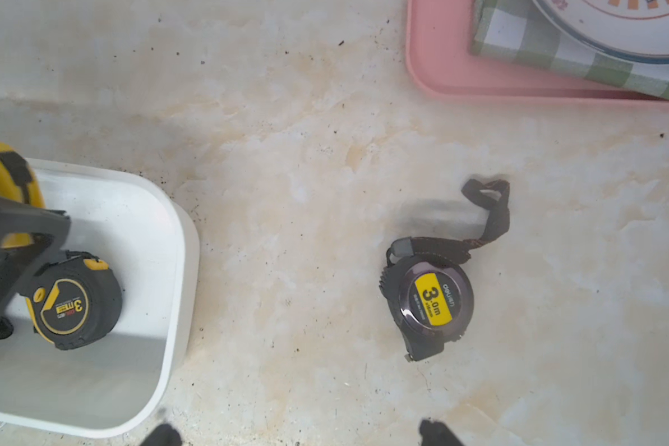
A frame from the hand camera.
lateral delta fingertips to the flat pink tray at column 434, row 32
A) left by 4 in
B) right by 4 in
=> B) right by 4 in
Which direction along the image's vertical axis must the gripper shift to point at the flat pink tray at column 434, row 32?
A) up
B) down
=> A) up
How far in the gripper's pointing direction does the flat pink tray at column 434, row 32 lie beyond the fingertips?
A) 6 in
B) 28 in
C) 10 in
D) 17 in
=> C) 10 in
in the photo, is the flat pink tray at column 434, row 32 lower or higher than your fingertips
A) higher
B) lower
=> A) higher
